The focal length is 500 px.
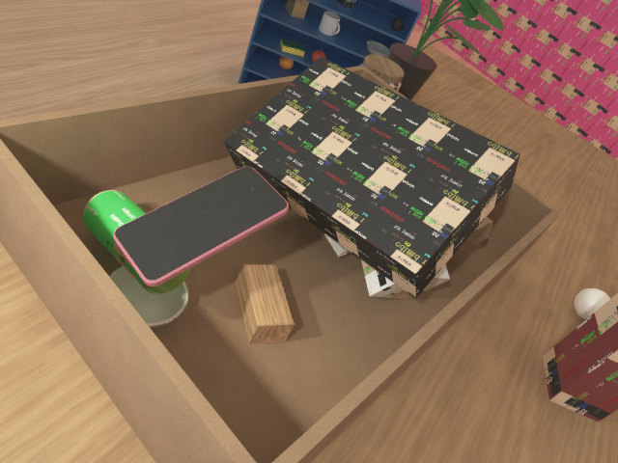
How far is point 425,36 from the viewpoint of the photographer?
3.348 feet

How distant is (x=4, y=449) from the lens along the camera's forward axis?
0.383m

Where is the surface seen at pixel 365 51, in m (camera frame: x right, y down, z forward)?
(0.254, -0.810, 2.246)

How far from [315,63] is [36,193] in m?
0.391

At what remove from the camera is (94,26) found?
238.1cm

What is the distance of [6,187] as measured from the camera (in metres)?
0.442

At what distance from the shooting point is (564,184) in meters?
1.093

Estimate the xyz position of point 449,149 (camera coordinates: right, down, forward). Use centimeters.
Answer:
(15.4, -9.1, 54.9)

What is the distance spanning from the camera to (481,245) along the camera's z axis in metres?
0.805

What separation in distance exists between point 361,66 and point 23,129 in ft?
1.826

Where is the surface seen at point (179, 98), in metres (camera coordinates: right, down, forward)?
(-0.153, -0.156, 0.588)

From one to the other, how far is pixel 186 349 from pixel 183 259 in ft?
0.353

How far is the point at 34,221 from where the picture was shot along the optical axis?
421mm

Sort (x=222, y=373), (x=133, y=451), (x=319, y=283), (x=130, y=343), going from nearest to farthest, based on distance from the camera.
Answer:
(x=130, y=343), (x=133, y=451), (x=222, y=373), (x=319, y=283)

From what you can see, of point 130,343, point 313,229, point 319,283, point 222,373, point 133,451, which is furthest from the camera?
point 313,229

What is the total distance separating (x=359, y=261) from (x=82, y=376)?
1.201 ft

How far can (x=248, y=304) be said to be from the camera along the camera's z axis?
0.527 meters

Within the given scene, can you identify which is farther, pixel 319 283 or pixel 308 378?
pixel 319 283

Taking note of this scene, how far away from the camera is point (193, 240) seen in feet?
1.482

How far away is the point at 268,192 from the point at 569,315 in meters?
0.534

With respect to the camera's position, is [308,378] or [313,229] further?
[313,229]

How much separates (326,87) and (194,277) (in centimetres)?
28.9

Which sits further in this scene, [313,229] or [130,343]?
[313,229]
